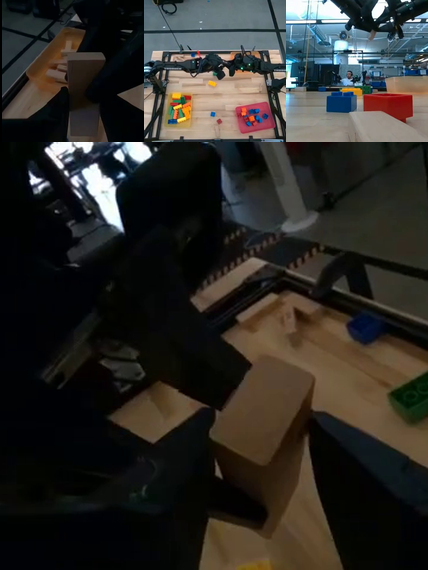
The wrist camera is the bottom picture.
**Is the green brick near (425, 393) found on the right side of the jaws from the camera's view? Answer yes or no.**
Yes.

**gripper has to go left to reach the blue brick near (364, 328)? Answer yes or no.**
No.

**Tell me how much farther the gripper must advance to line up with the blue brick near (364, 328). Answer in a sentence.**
Looking down the gripper's axis, the fingertips are behind the blue brick near (364, 328) by 37.2 centimetres.

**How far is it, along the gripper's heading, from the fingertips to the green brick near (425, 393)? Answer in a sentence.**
The forward offset of the green brick near (425, 393) from the gripper's fingertips along the gripper's pointing direction is 24.2 centimetres.

